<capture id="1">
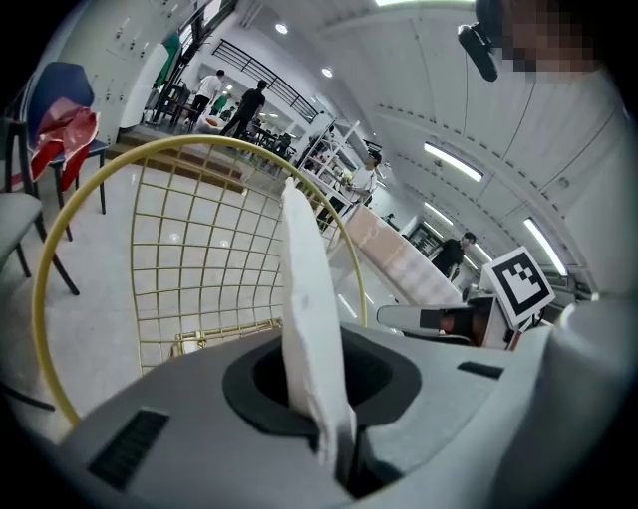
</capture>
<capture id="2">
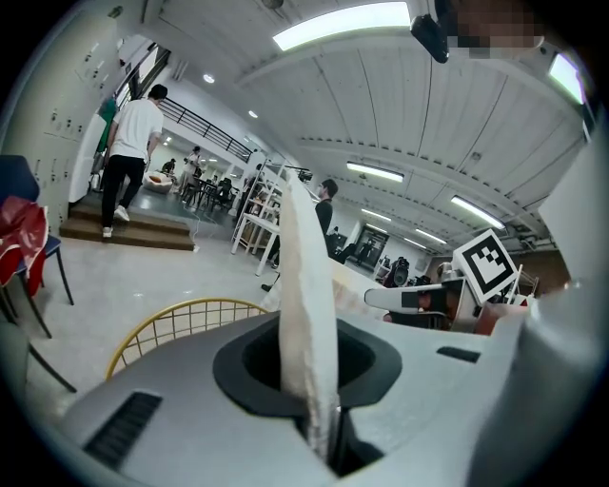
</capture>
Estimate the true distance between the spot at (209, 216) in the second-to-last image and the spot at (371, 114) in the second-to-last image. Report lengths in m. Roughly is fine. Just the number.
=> 3.70
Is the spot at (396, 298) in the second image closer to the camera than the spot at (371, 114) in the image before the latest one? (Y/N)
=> Y
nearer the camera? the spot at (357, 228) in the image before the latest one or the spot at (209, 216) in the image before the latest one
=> spot at (357, 228) in the image before the latest one
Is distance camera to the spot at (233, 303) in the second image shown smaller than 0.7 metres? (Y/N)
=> N
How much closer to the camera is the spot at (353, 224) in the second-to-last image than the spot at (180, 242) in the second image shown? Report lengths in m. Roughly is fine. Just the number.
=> 0.85
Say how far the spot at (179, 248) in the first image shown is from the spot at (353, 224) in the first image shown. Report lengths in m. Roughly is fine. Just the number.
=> 1.05
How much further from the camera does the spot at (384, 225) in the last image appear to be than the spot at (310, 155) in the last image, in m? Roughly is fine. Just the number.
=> 1.03
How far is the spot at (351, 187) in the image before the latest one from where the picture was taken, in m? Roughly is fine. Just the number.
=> 2.31
